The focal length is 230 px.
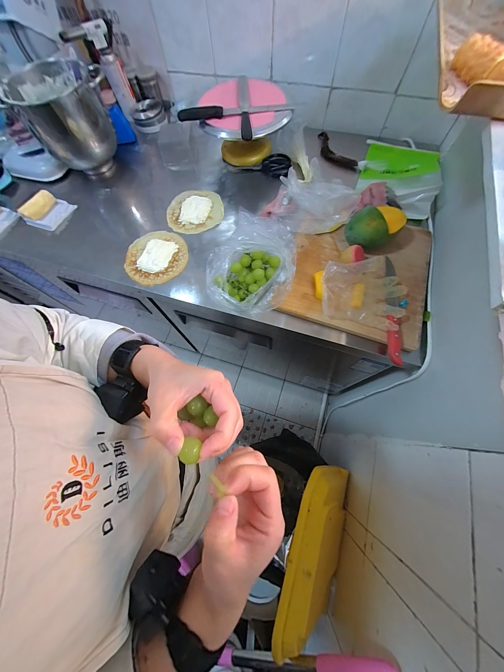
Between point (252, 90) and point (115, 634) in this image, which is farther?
point (252, 90)

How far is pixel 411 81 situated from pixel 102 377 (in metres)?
1.100

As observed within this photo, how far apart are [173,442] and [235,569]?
0.101 meters

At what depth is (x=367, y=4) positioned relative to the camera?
1.861 feet

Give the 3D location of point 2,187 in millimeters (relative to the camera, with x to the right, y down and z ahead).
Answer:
(-831, -493, 756)

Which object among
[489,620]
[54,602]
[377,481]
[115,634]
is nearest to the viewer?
[54,602]

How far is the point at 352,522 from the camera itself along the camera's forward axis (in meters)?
0.623

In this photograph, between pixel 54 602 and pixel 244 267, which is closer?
pixel 54 602

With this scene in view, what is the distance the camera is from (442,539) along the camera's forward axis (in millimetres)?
355

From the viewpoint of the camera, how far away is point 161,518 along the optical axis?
0.904 feet

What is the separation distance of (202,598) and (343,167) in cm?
100.0

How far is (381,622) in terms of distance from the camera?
411mm

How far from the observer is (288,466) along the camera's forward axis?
2.588 ft

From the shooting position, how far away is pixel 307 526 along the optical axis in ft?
1.511

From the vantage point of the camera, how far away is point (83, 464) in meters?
0.193

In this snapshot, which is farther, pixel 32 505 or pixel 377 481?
pixel 377 481

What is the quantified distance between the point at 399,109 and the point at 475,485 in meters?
1.028

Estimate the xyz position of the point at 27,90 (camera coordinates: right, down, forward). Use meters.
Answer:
(-0.618, -0.673, 0.625)

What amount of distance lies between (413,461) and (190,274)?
2.170 ft

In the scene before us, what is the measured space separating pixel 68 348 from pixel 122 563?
0.781 feet

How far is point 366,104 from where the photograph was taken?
0.734m

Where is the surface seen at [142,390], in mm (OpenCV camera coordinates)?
(-133, 66, 278)

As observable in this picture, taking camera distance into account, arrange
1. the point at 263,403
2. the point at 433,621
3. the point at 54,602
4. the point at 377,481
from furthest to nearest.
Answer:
the point at 263,403 → the point at 377,481 → the point at 433,621 → the point at 54,602
